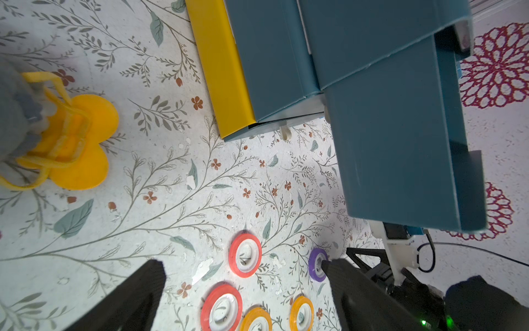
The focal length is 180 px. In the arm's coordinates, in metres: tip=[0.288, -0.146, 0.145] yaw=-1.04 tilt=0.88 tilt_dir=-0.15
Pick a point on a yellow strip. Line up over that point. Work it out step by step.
Yellow strip: pixel (208, 16)
Where the gripper would land: (174, 232)
Error right in the image ≈ 0.009 m
Error up in the image ≈ 0.225 m
Image right, in the arm's axes = (cos(yaw), sin(yaw)) = (cos(-1.04), sin(-1.04)) = (0.506, -0.862)
Image up, in the arm's axes = (-sin(yaw), cos(yaw)) = (0.862, 0.506)
Move = error right × image right + error up × image up = 0.009 × (0.506, -0.862) + 0.225 × (0.862, 0.506) = (0.199, 0.106) m
Goal = tip + move = (0.288, -0.146) + (0.199, 0.106) = (0.487, -0.040) m
Length of the move = √(0.199² + 0.106²) = 0.225 m
Lined up to begin with (within 0.02 m)? 0.225 ≥ 0.02, so no
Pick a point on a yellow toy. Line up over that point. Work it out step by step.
Yellow toy: pixel (69, 156)
Where the gripper would land: (174, 232)
Error right in the image ≈ -0.092 m
Error up in the image ≈ 0.067 m
Image right, in the arm's axes = (cos(yaw), sin(yaw)) = (cos(-1.04), sin(-1.04)) = (0.506, -0.862)
Image up, in the arm's axes = (-sin(yaw), cos(yaw)) = (0.862, 0.506)
Move = error right × image right + error up × image up = -0.092 × (0.506, -0.862) + 0.067 × (0.862, 0.506) = (0.011, 0.113) m
Goal = tip + move = (0.288, -0.146) + (0.011, 0.113) = (0.299, -0.033) m
Length of the move = √(0.011² + 0.113²) = 0.114 m
Lined up to begin with (within 0.02 m)? 0.114 ≥ 0.02, so no
